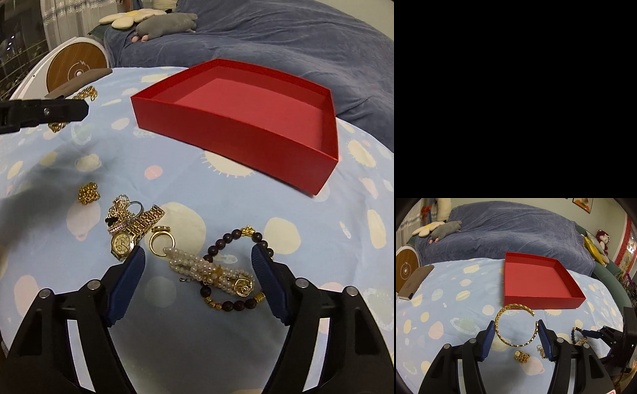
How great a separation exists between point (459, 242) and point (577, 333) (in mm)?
1001

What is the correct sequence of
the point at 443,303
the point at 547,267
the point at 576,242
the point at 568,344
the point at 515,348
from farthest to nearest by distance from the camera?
the point at 576,242, the point at 547,267, the point at 443,303, the point at 515,348, the point at 568,344

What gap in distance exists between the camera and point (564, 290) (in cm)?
31.2

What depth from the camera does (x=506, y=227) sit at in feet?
2.803

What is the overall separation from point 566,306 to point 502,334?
19.4cm

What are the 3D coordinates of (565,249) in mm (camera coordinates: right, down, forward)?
(515, -521, 791)

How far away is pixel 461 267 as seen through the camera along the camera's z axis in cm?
31.1

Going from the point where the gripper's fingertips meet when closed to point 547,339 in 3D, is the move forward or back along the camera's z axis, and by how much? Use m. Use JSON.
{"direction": "back", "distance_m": 0.051}

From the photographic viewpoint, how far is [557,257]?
2.606 feet

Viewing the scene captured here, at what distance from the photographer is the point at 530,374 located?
13.5cm

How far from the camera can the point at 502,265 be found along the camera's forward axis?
35.2 centimetres

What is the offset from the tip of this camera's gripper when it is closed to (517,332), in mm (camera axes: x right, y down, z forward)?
(2, 37, 62)

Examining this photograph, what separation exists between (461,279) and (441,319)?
0.151 m

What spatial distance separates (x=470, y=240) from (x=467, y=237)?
69mm

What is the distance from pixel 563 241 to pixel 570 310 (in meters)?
1.119

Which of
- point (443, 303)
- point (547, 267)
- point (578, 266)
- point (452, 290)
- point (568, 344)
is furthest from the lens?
point (578, 266)

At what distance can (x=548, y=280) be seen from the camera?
336 mm

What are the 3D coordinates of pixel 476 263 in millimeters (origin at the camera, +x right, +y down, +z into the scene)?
(-166, -147, 337)

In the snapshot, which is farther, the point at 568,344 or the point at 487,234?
the point at 487,234

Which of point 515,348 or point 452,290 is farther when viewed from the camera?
point 452,290

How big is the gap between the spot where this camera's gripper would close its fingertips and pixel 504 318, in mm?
85

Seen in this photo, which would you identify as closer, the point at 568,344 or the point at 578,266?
the point at 568,344

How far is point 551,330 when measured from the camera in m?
0.092

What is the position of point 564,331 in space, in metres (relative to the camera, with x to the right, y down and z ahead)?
(0.123, 0.082, 0.209)

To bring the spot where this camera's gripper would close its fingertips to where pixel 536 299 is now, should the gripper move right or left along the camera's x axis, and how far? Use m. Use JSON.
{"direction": "right", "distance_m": 0.044}

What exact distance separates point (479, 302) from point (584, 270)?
1.192 m

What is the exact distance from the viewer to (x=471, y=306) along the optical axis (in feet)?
0.698
